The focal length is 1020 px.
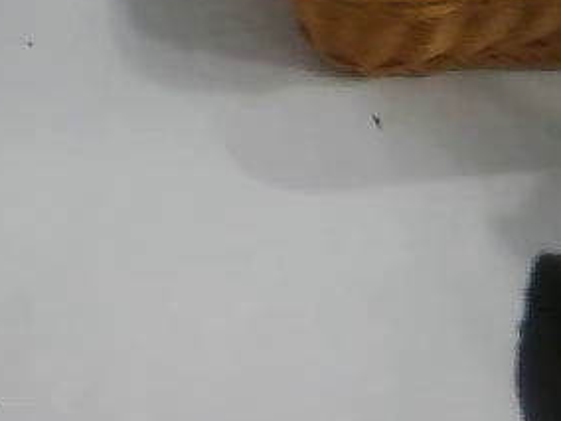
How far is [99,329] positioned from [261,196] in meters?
0.09

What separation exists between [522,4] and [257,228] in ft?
0.46

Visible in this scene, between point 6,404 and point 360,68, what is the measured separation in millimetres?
216

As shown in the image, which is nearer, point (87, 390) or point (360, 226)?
point (87, 390)

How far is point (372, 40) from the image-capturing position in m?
0.44

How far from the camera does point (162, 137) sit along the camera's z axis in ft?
1.46

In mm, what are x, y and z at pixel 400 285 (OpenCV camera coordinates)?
(48, 30, 420)

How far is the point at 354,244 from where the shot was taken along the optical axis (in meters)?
0.43

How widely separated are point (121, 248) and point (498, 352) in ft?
0.50

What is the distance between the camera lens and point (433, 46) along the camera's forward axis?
44.8 cm

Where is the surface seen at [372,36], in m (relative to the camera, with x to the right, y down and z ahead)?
(0.039, -0.074, 0.434)

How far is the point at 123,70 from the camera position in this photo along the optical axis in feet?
1.52

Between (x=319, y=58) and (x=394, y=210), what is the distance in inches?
3.44

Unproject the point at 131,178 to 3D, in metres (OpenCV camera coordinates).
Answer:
(-0.063, -0.013, 0.431)

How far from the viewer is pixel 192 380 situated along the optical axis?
1.265 ft

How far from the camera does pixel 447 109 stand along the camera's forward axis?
47.3 centimetres

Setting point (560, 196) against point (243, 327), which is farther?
point (560, 196)

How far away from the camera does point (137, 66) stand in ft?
1.53

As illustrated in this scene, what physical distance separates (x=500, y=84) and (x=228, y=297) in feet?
0.57

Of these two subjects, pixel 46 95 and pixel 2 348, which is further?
pixel 46 95

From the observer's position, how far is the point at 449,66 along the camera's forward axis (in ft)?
1.57
